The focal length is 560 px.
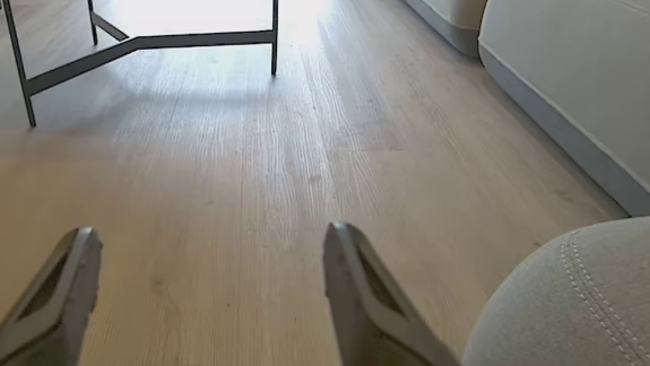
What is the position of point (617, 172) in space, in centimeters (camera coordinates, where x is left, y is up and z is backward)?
(-45.5, 2.0, -99.5)

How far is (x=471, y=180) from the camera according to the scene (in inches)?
44.16

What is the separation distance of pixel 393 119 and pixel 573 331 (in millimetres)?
992

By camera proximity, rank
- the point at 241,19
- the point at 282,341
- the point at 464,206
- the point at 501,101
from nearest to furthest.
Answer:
the point at 282,341 < the point at 464,206 < the point at 501,101 < the point at 241,19

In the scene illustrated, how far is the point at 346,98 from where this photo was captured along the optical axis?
4.694 feet

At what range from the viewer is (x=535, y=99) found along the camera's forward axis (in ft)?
4.133

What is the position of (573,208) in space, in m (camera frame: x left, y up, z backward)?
(-0.412, -0.041, -1.056)

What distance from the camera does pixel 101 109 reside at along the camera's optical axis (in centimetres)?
134.5

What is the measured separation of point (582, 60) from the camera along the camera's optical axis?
3.563ft

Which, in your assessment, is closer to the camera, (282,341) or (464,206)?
(282,341)

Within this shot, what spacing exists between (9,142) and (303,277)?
0.785 metres

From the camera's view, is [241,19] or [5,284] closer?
[5,284]

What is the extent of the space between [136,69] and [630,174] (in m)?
1.227

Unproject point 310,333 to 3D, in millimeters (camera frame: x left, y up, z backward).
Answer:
(22, -200, -766)

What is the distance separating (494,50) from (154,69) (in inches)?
35.72

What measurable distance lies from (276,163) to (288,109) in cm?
26.9

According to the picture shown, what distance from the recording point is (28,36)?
1831 mm

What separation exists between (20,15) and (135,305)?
1824 mm

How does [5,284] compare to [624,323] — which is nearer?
[624,323]

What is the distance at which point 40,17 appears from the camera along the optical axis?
2040mm

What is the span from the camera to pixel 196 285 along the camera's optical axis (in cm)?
82.8

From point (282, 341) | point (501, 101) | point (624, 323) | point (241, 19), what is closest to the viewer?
point (624, 323)

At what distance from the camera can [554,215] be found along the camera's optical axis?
40.73 inches
